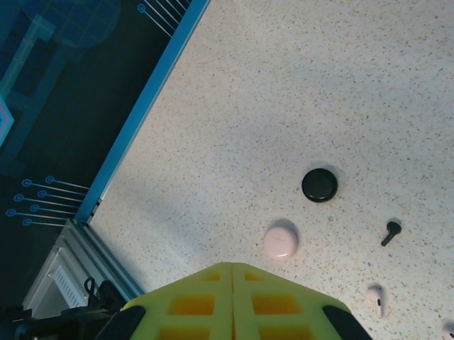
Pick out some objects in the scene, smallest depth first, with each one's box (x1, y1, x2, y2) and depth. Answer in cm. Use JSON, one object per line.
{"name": "pink wireless earbud", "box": [366, 285, 384, 318], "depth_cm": 32.8}
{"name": "black wireless earbud", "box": [381, 222, 402, 246], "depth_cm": 33.5}

